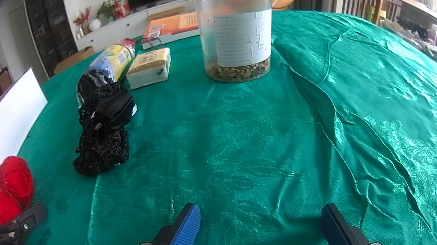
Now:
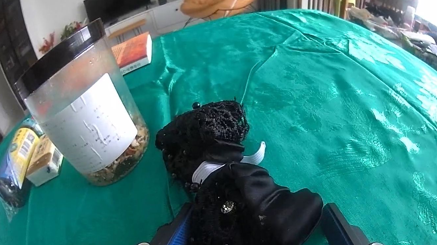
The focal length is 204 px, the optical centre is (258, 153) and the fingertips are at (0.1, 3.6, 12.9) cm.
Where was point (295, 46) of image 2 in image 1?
[351, 38]
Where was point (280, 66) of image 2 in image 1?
[345, 46]
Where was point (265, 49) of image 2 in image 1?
[331, 36]
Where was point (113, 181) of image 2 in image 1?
[246, 79]
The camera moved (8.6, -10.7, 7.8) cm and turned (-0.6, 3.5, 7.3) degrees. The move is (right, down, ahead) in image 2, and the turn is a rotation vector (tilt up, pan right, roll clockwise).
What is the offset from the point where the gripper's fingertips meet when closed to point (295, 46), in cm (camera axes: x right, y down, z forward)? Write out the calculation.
In image 1: (351, 38)
Lens distortion: too large to triangulate
Depth by eye: about 27.5 cm
Right of the camera: about 5.7 cm
Down from the camera: about -16.3 cm
Offset = (right, down, depth) - fingertips = (5.7, -16.3, 27.5) - (0.1, 3.6, 12.9) = (5.6, -19.9, 14.6) cm
Between the fingers? no
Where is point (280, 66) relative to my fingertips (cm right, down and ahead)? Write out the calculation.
In image 1: (345, 46)
Lens distortion: too large to triangulate
Depth by eye: about 23.4 cm
Right of the camera: about 2.7 cm
Down from the camera: about -10.8 cm
Offset = (right, down, depth) - fingertips = (2.7, -10.8, 23.4) - (0.1, 3.6, 12.9) = (2.6, -14.4, 10.5) cm
Between the fingers? no
